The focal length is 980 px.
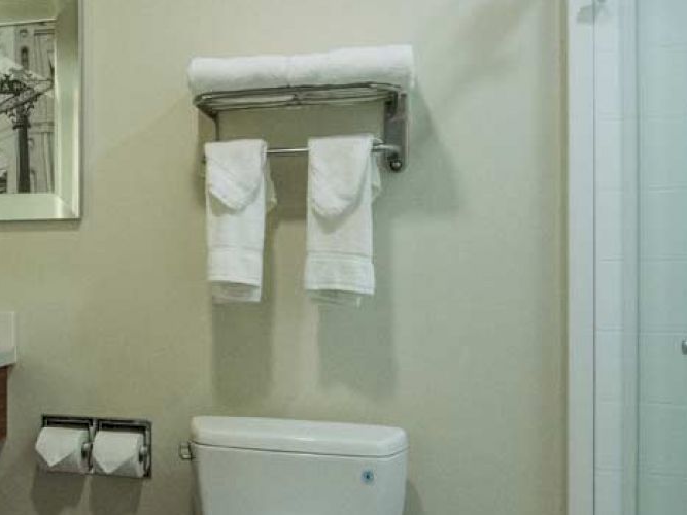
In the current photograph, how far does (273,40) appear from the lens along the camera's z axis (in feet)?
7.07

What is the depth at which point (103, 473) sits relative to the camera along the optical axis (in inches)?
82.0

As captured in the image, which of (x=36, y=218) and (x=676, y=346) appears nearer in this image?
(x=676, y=346)

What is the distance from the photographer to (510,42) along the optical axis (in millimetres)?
2125

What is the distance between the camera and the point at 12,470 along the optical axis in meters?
2.21

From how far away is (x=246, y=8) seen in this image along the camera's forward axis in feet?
7.11

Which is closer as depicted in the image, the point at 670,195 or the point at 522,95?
the point at 670,195

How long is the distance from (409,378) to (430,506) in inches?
10.6

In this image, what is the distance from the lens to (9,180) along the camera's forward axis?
7.20 feet

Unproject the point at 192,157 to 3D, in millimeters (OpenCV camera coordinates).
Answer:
(-333, -223, 2156)

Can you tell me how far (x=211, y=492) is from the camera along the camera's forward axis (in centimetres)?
193

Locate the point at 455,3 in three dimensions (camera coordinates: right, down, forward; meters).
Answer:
(0.21, -0.52, 2.14)

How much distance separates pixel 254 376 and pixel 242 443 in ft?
0.83

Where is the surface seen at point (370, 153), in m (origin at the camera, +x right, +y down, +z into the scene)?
(0.04, -0.20, 1.97)

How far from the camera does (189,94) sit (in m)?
2.16

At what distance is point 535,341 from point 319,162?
56cm

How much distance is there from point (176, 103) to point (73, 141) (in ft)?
0.83

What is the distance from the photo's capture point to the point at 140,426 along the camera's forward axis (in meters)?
2.17

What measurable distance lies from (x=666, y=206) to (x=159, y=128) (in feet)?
3.46

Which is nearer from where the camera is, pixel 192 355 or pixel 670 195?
pixel 670 195

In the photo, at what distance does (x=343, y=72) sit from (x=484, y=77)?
34cm
